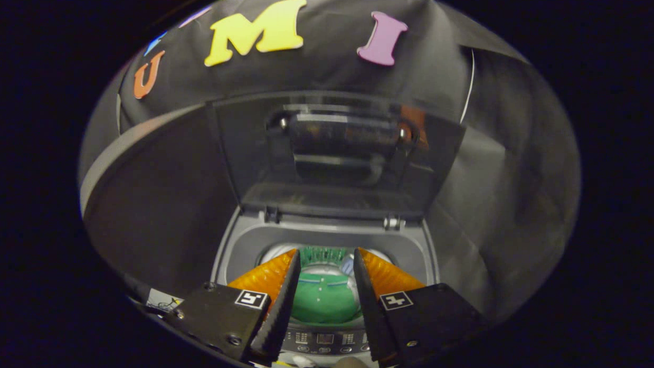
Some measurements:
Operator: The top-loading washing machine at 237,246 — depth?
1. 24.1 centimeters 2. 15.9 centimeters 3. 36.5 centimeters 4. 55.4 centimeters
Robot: 1.
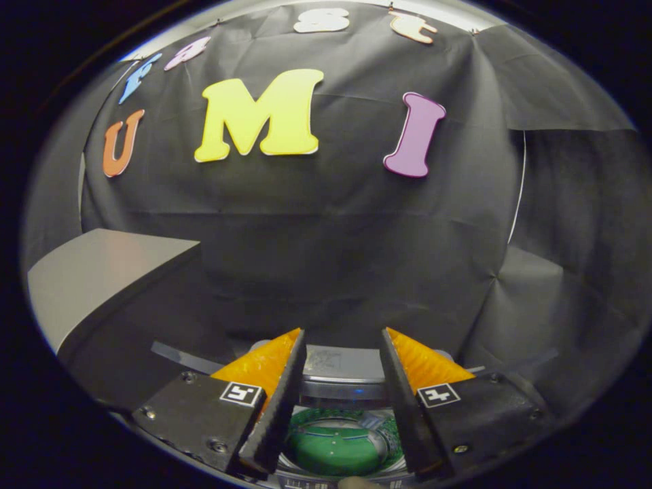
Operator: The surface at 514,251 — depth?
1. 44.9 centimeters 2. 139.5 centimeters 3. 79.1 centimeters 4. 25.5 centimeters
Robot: 1.
